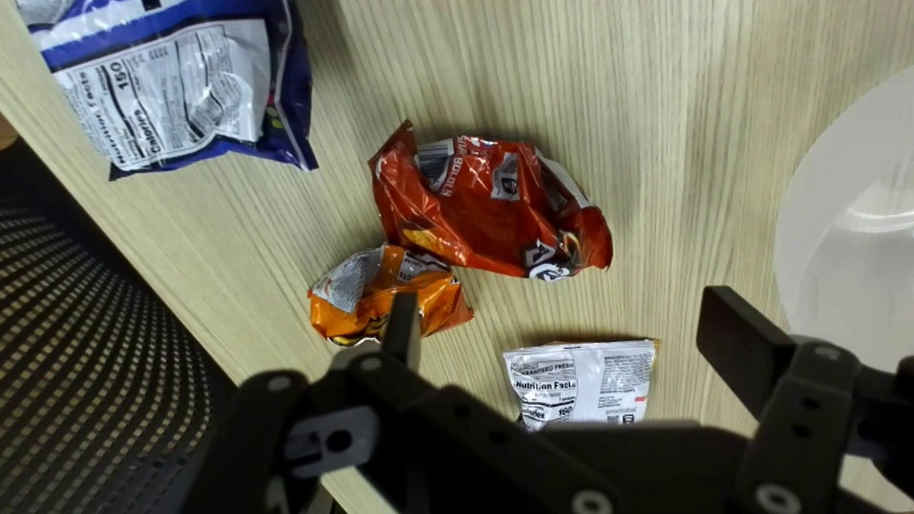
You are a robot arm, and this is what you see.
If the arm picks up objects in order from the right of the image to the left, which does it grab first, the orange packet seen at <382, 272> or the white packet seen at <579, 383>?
the white packet
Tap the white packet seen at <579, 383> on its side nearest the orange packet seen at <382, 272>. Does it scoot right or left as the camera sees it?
right
